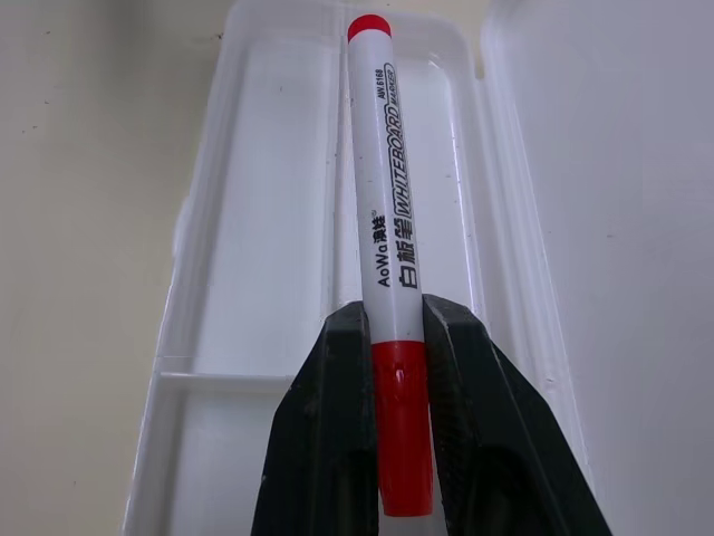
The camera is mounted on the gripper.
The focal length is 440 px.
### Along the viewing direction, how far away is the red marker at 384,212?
9.7 cm

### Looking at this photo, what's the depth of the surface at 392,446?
8.2 cm

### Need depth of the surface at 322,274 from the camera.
13.6 cm

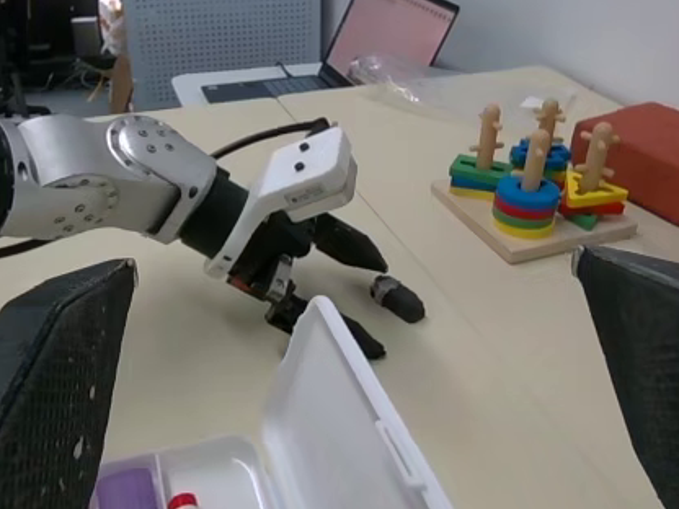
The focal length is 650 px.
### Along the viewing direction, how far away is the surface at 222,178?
37.3 cm

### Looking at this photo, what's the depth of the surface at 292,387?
30.7 cm

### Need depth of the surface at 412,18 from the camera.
103.6 cm

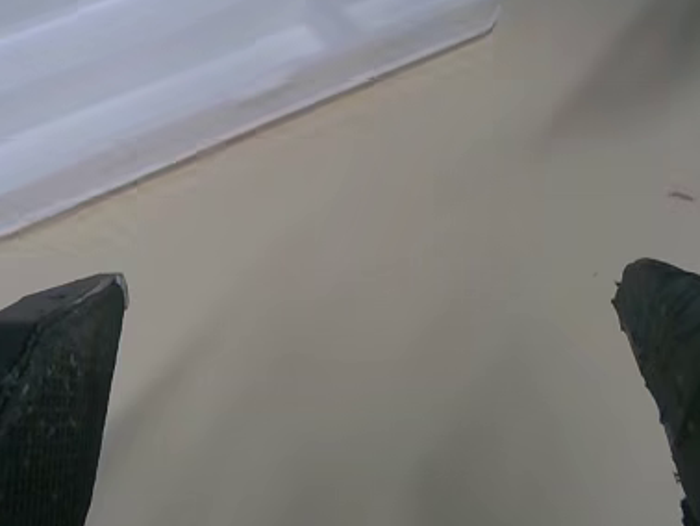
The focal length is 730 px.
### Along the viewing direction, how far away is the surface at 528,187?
21.4 cm

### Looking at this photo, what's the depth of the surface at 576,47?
25.1 cm

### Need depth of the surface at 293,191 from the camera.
21.1 cm

